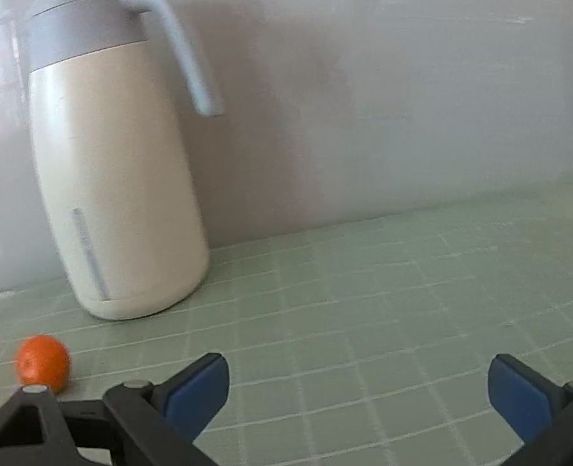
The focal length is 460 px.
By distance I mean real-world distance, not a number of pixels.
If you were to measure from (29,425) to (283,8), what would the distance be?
41.2 cm

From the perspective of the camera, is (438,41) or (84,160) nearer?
(84,160)

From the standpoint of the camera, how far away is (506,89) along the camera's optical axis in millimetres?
442

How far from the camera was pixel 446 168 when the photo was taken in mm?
472

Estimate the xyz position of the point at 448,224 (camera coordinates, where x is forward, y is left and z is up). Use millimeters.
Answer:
(429, -154, 9)

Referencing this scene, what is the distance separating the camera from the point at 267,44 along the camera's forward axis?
418 mm

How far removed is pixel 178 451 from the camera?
6.8 cm

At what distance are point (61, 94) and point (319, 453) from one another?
29.4cm

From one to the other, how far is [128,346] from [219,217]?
0.595 ft

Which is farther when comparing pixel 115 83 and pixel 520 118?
pixel 520 118

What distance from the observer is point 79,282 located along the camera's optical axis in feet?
1.18

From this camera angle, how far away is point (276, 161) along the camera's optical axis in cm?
46.0

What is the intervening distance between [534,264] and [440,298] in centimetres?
9.3

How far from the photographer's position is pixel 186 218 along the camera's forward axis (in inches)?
14.71

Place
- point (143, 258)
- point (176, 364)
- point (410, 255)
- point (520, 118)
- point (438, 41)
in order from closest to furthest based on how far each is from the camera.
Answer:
1. point (176, 364)
2. point (143, 258)
3. point (410, 255)
4. point (438, 41)
5. point (520, 118)

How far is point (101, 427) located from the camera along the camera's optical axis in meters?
0.08

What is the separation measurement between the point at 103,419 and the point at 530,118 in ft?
1.66

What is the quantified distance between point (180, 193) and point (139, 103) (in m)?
0.08

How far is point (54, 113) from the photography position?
1.022 feet

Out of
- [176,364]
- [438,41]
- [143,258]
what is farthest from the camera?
[438,41]

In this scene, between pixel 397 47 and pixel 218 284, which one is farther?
pixel 397 47

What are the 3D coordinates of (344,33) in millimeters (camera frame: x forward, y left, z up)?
(417, -50, 191)

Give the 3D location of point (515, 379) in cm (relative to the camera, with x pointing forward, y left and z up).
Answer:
(10.2, -5.6, -3.7)
